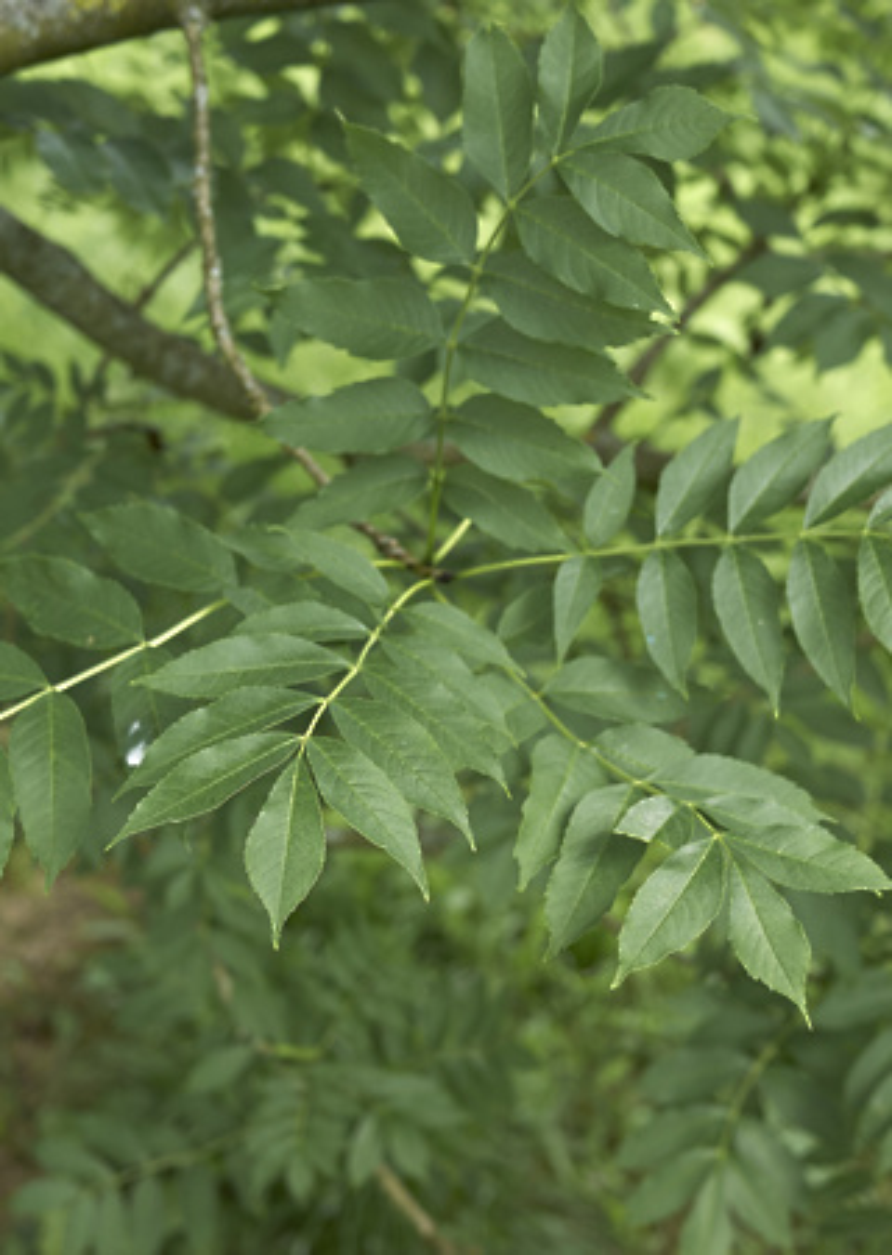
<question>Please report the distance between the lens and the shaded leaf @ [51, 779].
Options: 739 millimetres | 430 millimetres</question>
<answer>739 millimetres</answer>
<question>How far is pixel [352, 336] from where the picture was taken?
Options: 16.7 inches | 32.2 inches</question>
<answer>32.2 inches</answer>
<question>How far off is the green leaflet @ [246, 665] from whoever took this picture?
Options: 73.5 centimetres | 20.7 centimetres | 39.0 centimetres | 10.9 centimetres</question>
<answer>73.5 centimetres</answer>
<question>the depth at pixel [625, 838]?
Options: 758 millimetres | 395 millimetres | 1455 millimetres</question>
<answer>758 millimetres</answer>
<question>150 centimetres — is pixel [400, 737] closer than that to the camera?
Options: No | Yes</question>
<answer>Yes</answer>
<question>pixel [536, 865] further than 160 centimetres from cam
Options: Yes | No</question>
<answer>No</answer>
